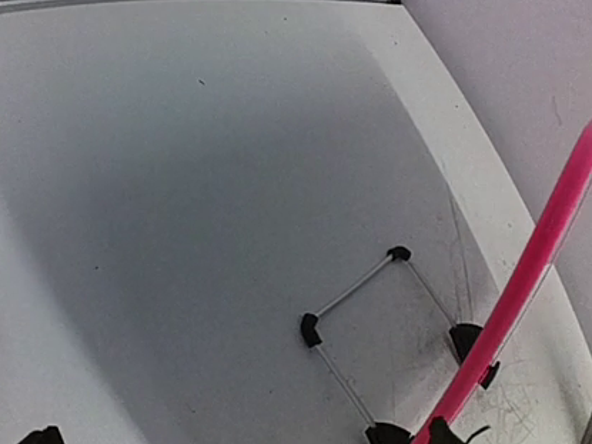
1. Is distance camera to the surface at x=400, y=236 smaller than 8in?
Nope
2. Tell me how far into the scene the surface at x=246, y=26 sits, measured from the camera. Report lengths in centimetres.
46.4
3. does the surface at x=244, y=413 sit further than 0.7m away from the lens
Nope
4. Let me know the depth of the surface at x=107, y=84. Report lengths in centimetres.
33.8
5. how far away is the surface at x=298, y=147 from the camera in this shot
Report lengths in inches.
17.1
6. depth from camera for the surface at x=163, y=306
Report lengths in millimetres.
300
